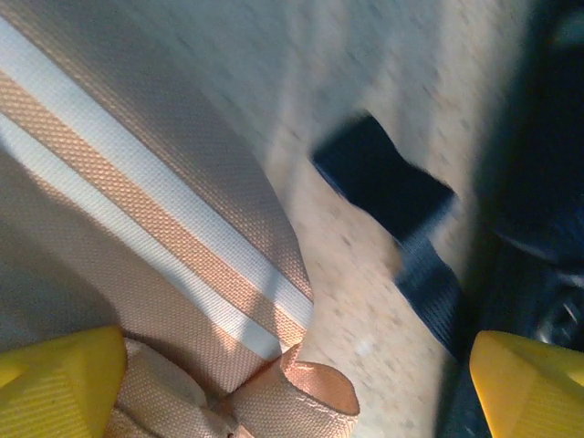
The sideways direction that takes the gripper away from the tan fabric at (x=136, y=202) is right.
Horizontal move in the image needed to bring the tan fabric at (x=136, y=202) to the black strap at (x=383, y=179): right.
